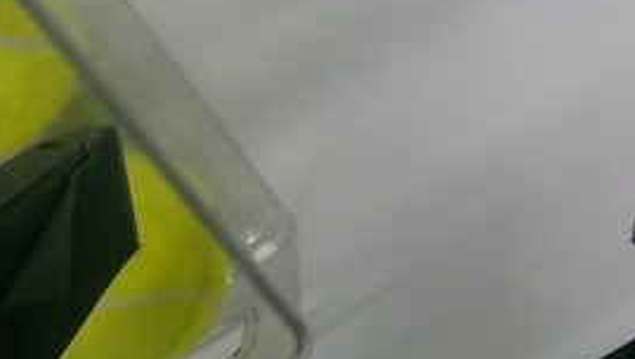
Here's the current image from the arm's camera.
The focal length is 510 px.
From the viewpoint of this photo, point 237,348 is 21.0 cm away.
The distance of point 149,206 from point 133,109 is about 4.7 cm.
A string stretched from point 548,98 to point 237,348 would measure 15.6 cm.
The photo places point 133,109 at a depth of 18.0 cm.
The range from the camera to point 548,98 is 18.6 cm.
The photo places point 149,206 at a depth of 14.9 cm.
